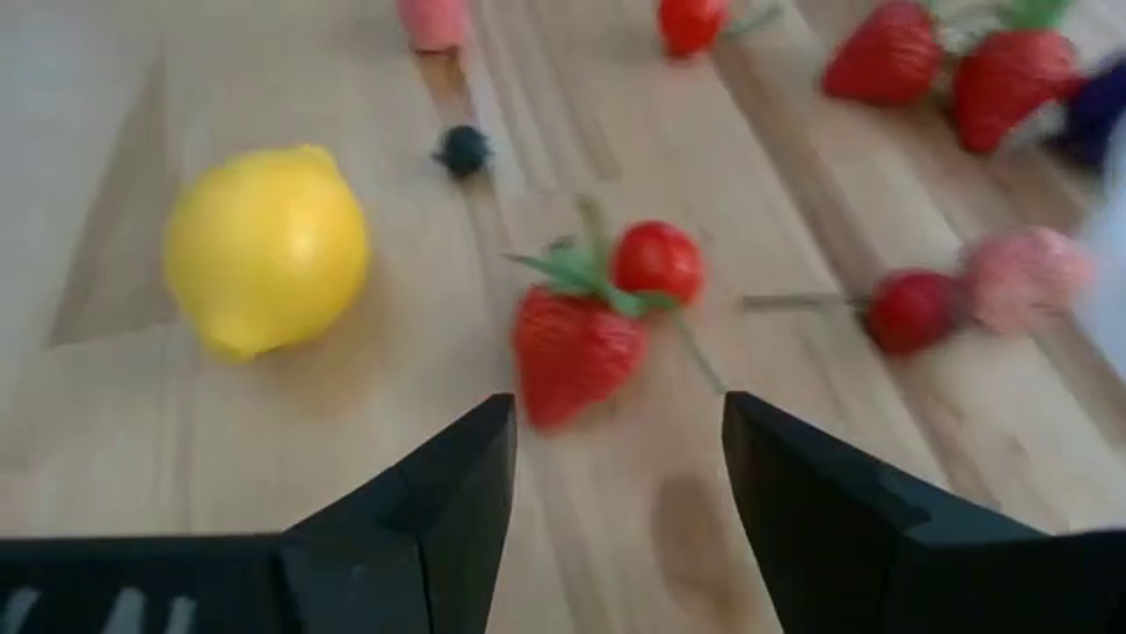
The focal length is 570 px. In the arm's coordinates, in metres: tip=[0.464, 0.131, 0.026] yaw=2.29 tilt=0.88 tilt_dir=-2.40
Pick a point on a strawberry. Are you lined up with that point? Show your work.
Strawberry: at (572, 354)
Going straight down, the gripper lands at: (621, 464)
Error right in the image ~ -0.012 m
Error up in the image ~ 0.018 m
Image right, in the arm's axes = (cos(yaw), sin(yaw)) = (cos(2.29), sin(2.29)) = (-0.659, 0.752)
Image up, in the arm's axes = (-sin(yaw), cos(yaw)) = (-0.752, -0.659)
Move = error right * image right + error up * image up = -0.012 * (-0.659, 0.752) + 0.018 * (-0.752, -0.659) = (-0.006, -0.021) m
Goal = tip + move = (0.464, 0.131) + (-0.006, -0.021) = (0.458, 0.110) m
Distance to move = sqrt((-0.006)**2 + (-0.021)**2) = 0.022 m
Lined up (within 0.02 m)? 0.022 >= 0.02, so no
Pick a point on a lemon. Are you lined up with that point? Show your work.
Lemon: at (266, 249)
Going straight down, the gripper lands at: (621, 464)
Error right in the image ~ -0.078 m
Error up in the image ~ 0.037 m
Image right, in the arm's axes = (cos(yaw), sin(yaw)) = (cos(2.29), sin(2.29)) = (-0.659, 0.752)
Image up, in the arm's axes = (-sin(yaw), cos(yaw)) = (-0.752, -0.659)
Move = error right * image right + error up * image up = -0.078 * (-0.659, 0.752) + 0.037 * (-0.752, -0.659) = (0.024, -0.083) m
Goal = tip + move = (0.464, 0.131) + (0.024, -0.083) = (0.488, 0.048) m
Distance to move = sqrt(0.024**2 + (-0.083)**2) = 0.086 m
Lined up (within 0.02 m)? 0.086 >= 0.02, so no
